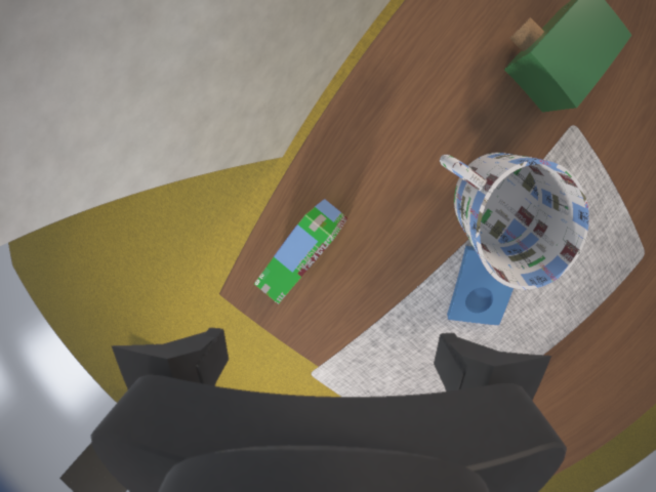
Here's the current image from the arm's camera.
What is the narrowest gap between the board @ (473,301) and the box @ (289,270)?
Approximately 0.13 m
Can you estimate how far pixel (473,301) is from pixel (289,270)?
Approximately 0.21 m
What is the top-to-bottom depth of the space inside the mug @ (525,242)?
Approximately 0.09 m
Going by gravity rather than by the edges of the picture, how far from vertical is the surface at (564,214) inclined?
Approximately 0 degrees
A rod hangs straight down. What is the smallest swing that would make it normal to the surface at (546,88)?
Approximately 90 degrees
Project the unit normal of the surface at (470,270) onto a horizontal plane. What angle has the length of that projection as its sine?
Approximately 0 degrees
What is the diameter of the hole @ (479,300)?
Approximately 0.03 m
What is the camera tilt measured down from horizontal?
Approximately 64 degrees
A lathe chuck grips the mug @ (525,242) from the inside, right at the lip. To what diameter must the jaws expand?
Approximately 0.09 m
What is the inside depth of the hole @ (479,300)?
Approximately 0.01 m
